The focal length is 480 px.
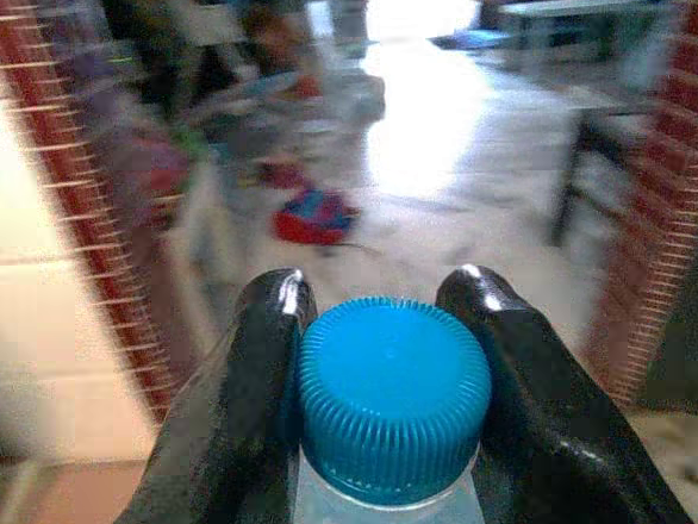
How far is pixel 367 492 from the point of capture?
2.63 inches

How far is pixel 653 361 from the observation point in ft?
2.69

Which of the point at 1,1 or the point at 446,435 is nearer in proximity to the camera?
the point at 446,435

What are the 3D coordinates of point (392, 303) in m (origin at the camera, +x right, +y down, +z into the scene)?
(0.007, 0.007, 0.081)

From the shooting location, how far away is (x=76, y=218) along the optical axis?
0.59m

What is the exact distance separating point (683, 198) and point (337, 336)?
76.3 cm

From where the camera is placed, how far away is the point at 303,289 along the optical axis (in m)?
0.09

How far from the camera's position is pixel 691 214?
664mm

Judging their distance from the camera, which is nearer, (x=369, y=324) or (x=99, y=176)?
(x=369, y=324)

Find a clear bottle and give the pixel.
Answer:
(385, 523)

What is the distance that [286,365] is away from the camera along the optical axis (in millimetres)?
68

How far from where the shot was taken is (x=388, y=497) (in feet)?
0.22

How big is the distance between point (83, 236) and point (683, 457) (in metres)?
0.99

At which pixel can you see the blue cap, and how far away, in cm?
(392, 397), 6.5 cm

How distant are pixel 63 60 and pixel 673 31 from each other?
0.79m

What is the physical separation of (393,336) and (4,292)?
0.73 metres

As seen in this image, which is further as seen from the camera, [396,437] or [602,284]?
[602,284]

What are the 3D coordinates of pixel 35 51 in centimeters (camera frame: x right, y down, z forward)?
(-32.5, -21.7, 49.2)

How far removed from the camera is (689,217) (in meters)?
0.67
